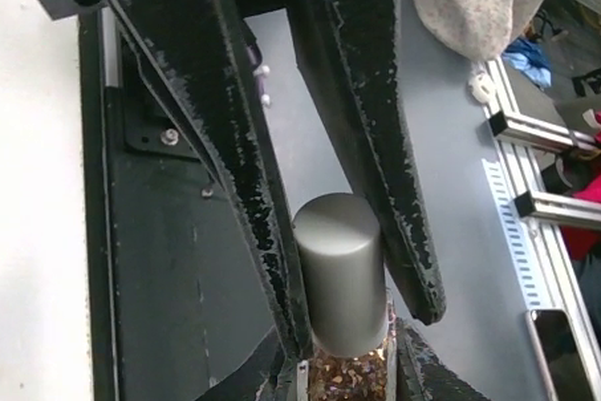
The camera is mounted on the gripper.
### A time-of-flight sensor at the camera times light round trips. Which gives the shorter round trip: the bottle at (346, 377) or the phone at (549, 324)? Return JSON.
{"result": "the bottle"}

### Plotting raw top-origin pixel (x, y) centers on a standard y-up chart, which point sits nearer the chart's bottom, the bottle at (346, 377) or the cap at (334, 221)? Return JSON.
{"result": "the cap"}

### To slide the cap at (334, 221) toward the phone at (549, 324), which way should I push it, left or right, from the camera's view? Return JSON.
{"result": "right"}

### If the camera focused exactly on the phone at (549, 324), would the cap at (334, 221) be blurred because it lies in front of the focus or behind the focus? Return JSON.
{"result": "in front of the focus"}

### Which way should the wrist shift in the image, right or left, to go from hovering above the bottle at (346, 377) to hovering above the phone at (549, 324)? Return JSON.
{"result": "right"}

